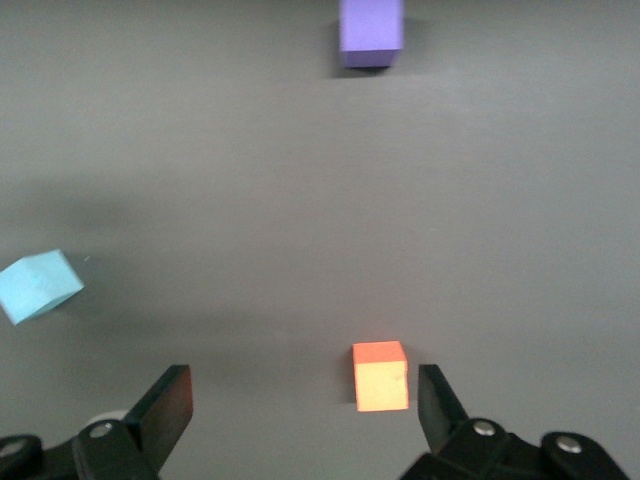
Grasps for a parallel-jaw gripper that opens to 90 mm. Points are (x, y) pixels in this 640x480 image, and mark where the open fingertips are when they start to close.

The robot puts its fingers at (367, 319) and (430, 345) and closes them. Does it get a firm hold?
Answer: No

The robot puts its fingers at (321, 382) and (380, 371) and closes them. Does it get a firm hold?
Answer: No

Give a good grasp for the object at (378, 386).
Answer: [[347, 375], [411, 372]]

